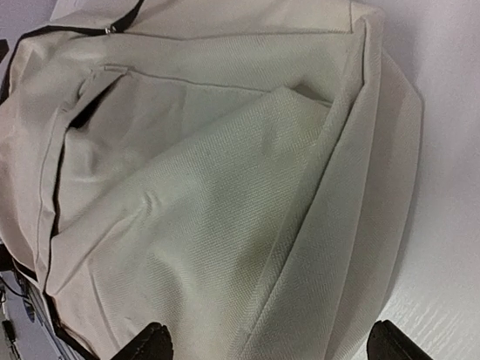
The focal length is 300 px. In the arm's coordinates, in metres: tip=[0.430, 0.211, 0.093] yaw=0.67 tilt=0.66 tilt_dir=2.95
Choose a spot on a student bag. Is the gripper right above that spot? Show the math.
Student bag: at (218, 195)
Going straight down, the gripper lands at: (288, 328)
Error right in the picture ≈ -0.034 m
Error up in the picture ≈ 0.049 m
Picture right, in the arm's axes = (cos(yaw), sin(yaw)) = (cos(0.67), sin(0.67)) = (0.784, 0.621)
Picture up, in the arm's axes = (-sin(yaw), cos(yaw)) = (-0.621, 0.784)
Move = error right × picture right + error up × picture up = -0.034 × (0.784, 0.621) + 0.049 × (-0.621, 0.784) = (-0.057, 0.017) m
New position = tip + move = (0.430, 0.211) + (-0.057, 0.017) = (0.373, 0.228) m
Length of the move = √((-0.057)² + 0.017²) = 0.059 m
Lined up (within 0.02 m)? 0.059 ≥ 0.02, so no
